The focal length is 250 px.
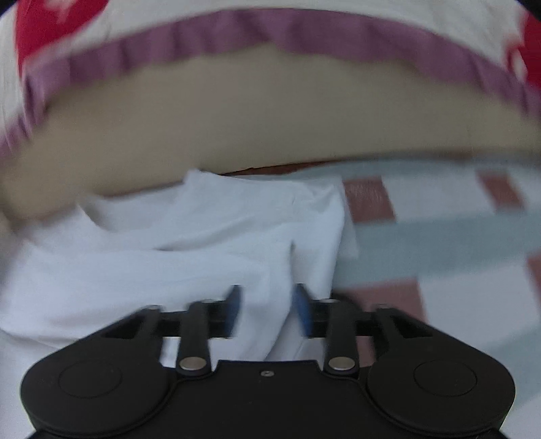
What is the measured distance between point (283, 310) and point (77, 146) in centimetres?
34.5

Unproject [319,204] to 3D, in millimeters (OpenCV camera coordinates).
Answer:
(54, -29, 237)

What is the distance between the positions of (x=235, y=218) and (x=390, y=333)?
0.658 feet

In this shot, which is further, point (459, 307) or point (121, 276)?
point (121, 276)

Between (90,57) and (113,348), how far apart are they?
0.908 feet

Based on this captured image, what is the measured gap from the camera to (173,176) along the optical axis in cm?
31.8

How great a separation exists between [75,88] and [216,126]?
19.6 cm

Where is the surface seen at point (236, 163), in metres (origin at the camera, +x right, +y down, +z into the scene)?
(-0.033, -0.088, 0.304)

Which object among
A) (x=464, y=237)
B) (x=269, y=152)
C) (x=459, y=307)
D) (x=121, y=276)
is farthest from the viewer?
(x=269, y=152)

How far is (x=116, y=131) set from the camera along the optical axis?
0.847ft

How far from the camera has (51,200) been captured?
0.344 m

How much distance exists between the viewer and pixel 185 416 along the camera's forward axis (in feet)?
0.128

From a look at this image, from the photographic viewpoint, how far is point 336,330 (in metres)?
0.074

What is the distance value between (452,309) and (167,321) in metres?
0.197

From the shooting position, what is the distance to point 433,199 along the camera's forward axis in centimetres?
21.9

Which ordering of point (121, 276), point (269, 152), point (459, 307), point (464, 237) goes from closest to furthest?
point (459, 307)
point (464, 237)
point (121, 276)
point (269, 152)

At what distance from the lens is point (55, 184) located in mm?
317

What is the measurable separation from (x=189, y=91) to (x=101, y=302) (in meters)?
0.241

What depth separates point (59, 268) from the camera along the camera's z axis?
0.876 ft

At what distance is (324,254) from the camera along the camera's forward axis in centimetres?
20.3

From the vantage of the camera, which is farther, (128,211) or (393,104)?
(128,211)

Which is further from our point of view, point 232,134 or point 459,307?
point 232,134

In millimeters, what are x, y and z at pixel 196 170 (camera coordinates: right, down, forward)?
(-86, -82, 307)
